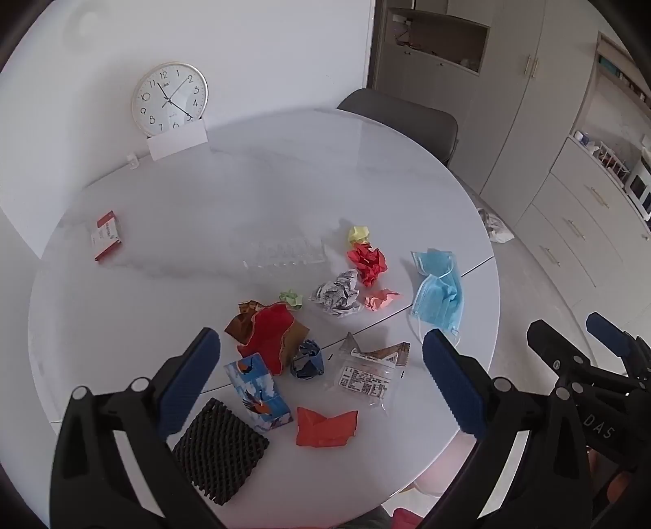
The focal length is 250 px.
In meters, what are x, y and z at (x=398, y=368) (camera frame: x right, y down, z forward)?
(0.109, 0.145, 0.319)

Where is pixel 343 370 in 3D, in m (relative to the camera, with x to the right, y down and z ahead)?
(0.028, 0.131, 0.292)

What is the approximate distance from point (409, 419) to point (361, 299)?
0.20m

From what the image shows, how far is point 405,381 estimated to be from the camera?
1.009ft

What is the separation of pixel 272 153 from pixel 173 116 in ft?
1.22

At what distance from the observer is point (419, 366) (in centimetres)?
32.0

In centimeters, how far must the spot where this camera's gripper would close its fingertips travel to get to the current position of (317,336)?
22.5

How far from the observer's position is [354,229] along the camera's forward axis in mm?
431

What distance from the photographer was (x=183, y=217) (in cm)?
47.5

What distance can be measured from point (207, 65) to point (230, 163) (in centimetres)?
36.7

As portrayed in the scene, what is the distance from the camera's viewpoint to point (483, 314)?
1.203 ft

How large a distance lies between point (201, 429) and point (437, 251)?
0.49 m

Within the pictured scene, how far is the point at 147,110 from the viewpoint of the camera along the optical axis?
52.1 cm

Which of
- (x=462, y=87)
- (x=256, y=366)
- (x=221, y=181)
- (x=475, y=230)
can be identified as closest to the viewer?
(x=256, y=366)

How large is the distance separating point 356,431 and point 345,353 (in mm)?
109

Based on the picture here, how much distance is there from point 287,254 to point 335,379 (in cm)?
22.4

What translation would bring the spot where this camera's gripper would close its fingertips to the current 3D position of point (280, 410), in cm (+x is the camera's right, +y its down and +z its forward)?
(-4.8, 13.9, 12.9)

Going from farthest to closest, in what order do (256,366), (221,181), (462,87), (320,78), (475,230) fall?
(462,87) → (320,78) → (221,181) → (475,230) → (256,366)

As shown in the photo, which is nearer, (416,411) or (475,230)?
(416,411)

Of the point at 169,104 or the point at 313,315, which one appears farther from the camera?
the point at 169,104

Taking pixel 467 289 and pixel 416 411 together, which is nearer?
pixel 416 411

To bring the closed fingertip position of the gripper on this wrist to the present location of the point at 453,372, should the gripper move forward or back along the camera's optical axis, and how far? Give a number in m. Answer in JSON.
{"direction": "back", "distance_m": 0.052}

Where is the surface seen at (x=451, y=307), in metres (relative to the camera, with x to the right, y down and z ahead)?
(0.206, 0.067, 0.357)

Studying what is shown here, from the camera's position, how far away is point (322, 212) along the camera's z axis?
1.597 feet

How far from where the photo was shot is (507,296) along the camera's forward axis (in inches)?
48.53

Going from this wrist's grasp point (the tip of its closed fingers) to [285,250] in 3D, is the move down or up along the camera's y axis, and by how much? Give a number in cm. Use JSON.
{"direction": "up", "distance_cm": 5.9}

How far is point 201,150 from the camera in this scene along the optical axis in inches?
25.16
